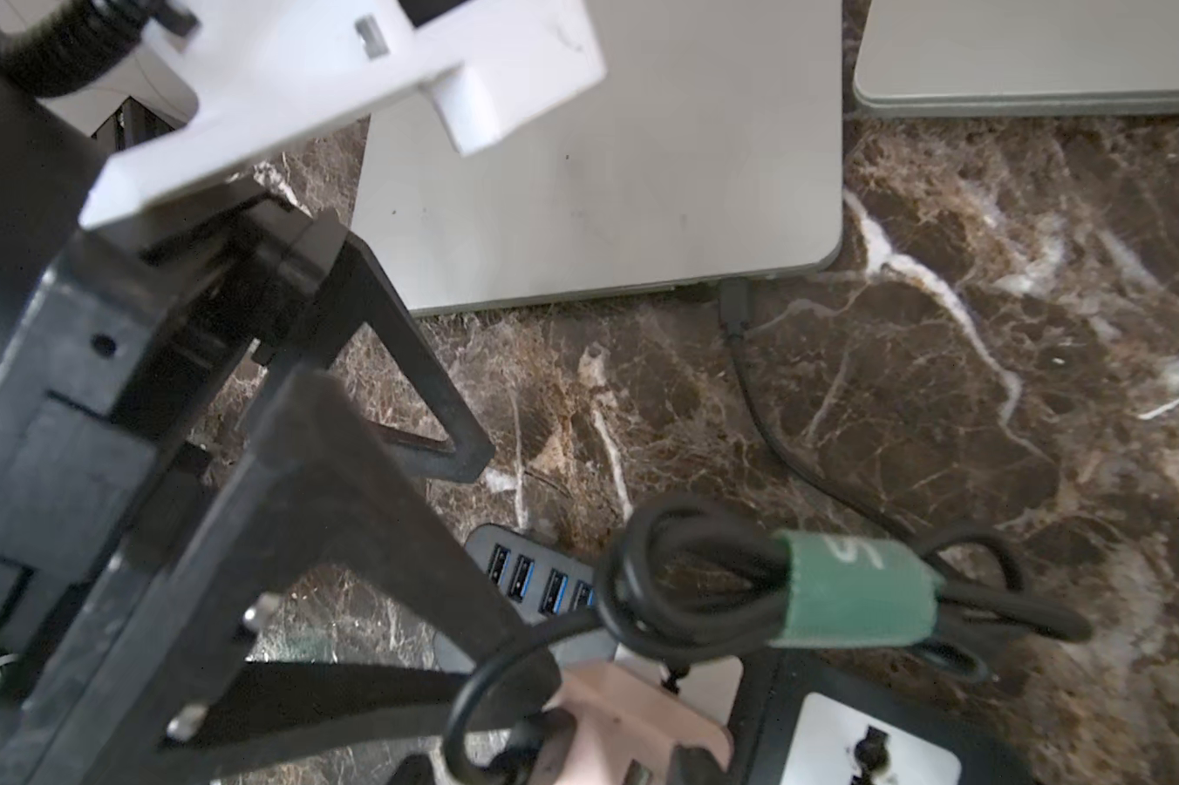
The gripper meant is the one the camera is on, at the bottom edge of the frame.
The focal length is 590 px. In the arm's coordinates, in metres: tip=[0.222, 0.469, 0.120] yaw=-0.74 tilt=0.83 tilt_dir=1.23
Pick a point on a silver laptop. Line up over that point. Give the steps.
Silver laptop: pixel (1019, 21)
Going straight down, the gripper lands at: (607, 754)
Offset right in the image ≈ 0.115 m
Offset up in the image ≈ 0.187 m
Image right, in the arm's axes = (cos(yaw), sin(yaw)) = (cos(-0.74), sin(-0.74)) = (0.738, -0.674)
Image up, in the arm's axes = (-sin(yaw), cos(yaw)) = (0.674, 0.738)
Move = offset right · image right + offset up · image up = 0.115 · (0.738, -0.674) + 0.187 · (0.674, 0.738) = (0.211, 0.060) m
Target = tip + move = (0.222, 0.469) + (0.211, 0.060) = (0.433, 0.529) m
Length of the move = √(0.211² + 0.060²) = 0.219 m
Lined up before the move (within 0.02 m)? 0.219 ≥ 0.02, so no
